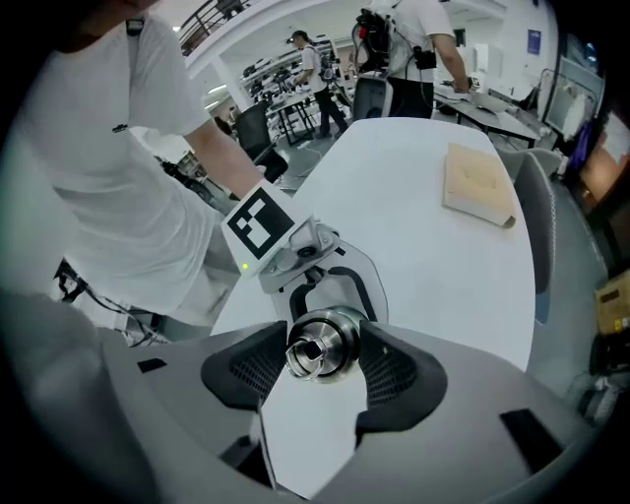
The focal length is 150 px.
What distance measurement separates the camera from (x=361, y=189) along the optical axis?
342mm

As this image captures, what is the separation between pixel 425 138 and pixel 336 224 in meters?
0.462

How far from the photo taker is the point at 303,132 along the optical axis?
9.744 feet

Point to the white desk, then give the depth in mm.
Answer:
[433,265], 212 mm

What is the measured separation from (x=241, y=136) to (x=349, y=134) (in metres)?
1.273

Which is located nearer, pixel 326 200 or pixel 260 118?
pixel 326 200

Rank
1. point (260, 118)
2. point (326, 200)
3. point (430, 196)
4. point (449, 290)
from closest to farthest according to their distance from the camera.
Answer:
point (449, 290) → point (430, 196) → point (326, 200) → point (260, 118)

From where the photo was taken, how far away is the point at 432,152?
0.330 metres

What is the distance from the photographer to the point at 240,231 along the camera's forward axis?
5.17 inches

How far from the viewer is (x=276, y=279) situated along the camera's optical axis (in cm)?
15.5

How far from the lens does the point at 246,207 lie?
13.1cm

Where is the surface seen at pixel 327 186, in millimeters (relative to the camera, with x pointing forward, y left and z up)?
(388, -17, 176)

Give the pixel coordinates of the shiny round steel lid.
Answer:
(323,344)

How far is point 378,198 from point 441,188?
15.2 centimetres

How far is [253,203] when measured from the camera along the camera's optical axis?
0.428ft

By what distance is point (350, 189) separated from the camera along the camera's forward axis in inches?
13.95

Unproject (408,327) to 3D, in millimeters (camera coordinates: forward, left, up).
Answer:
(186, -127, -112)

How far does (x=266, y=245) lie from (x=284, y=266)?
2.9 cm

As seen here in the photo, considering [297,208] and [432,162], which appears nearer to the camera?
[297,208]
